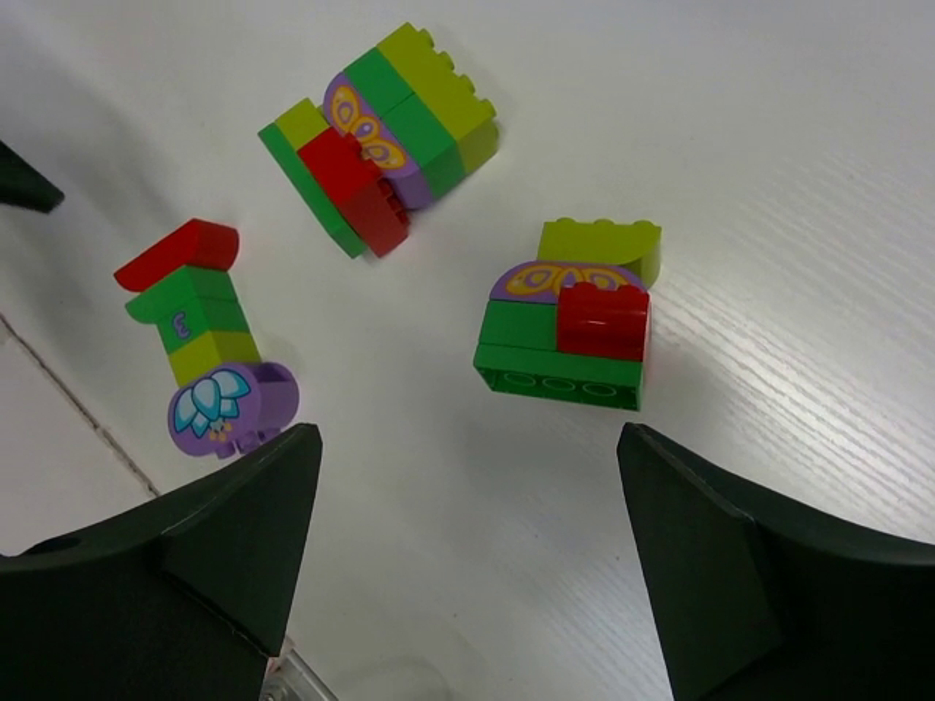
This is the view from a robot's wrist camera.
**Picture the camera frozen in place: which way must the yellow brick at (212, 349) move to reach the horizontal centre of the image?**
right

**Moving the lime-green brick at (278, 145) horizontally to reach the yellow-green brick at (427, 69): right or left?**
right

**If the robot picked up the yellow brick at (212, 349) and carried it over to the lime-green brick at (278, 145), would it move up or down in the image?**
up

